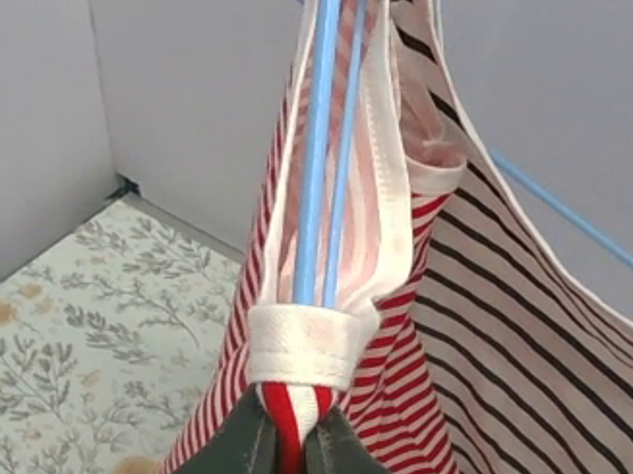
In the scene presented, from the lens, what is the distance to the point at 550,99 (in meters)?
0.53

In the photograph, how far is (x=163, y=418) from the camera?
61.9 cm

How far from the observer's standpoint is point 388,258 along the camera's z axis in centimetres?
14.4

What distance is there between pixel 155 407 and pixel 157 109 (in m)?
0.30

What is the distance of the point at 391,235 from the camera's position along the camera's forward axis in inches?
5.77

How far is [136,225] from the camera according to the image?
0.80m

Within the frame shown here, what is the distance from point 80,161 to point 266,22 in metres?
0.29

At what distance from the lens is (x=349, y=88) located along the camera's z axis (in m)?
0.14

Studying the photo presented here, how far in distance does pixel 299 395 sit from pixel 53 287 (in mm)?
653

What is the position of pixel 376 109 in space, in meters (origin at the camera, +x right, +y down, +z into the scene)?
(0.012, -0.025, 0.151)

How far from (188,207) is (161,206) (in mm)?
41

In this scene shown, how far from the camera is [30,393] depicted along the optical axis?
0.63 metres

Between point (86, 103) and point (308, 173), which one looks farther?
point (86, 103)

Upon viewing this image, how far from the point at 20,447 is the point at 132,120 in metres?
0.36

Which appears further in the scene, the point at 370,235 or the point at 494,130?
the point at 494,130

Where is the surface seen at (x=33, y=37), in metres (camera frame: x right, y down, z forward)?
(-0.254, -0.178, 0.693)

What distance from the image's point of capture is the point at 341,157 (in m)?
0.14

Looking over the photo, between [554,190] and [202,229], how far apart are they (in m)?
0.39

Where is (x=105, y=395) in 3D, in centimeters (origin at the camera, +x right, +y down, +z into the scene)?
(-17.9, 13.5, 63.1)

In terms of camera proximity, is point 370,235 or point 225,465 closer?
point 225,465

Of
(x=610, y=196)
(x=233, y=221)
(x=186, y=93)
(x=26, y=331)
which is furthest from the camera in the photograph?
(x=233, y=221)

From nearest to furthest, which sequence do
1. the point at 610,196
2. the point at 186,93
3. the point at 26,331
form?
the point at 610,196
the point at 26,331
the point at 186,93

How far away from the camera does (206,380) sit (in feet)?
2.14
